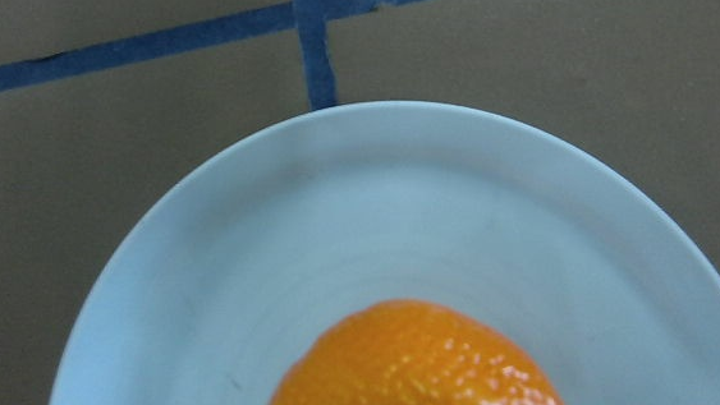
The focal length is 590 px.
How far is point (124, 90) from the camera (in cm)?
20.3
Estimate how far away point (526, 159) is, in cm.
16.5
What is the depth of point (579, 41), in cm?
18.5
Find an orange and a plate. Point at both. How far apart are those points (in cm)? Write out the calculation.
Orange: at (406, 362), depth: about 13.2 cm
Plate: at (347, 208), depth: about 17.8 cm
Gap across the image: about 3.1 cm
Depth gap = 17.8 - 13.2 = 4.6 cm
Total distance = sqrt(gap across the image^2 + depth gap^2) = sqrt(3.1^2 + 4.6^2) = 5.5 cm
